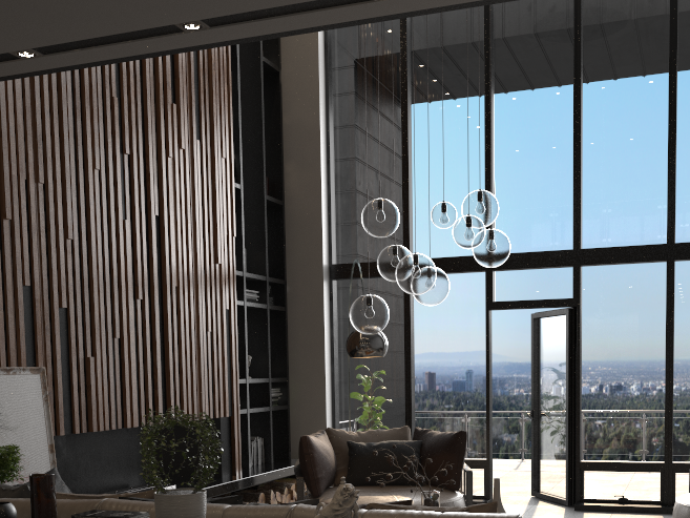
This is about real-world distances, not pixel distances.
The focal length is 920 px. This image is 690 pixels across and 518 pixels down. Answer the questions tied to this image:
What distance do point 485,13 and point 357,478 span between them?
4796mm

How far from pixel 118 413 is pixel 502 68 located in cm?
527

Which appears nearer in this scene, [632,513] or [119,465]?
[119,465]

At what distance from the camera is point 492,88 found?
9.53 meters

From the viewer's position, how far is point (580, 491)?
877 cm

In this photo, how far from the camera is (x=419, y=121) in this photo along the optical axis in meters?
9.85

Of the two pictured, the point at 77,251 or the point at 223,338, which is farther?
the point at 223,338

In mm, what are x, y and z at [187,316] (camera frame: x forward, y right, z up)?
(7604, -1289, -472)

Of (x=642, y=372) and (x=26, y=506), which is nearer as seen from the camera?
(x=26, y=506)

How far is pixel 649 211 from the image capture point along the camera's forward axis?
352 inches

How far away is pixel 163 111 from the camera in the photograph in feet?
24.7

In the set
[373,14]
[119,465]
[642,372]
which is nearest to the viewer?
[373,14]

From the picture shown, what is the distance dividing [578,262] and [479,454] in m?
2.13

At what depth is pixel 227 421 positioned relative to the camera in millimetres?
8165

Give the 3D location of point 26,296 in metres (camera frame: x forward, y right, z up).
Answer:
(5.85, -1.99, -0.24)

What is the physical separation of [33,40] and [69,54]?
18 cm

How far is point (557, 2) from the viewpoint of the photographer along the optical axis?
31.1ft

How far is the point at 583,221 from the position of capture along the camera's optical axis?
9.14 metres

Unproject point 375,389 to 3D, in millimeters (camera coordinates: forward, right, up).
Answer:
(9711, 324, -1367)

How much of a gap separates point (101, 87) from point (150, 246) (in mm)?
1163

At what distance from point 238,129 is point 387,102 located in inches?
67.4

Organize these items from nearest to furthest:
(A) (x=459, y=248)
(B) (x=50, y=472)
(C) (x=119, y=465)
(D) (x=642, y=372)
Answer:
(B) (x=50, y=472) → (C) (x=119, y=465) → (D) (x=642, y=372) → (A) (x=459, y=248)

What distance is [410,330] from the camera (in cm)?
953
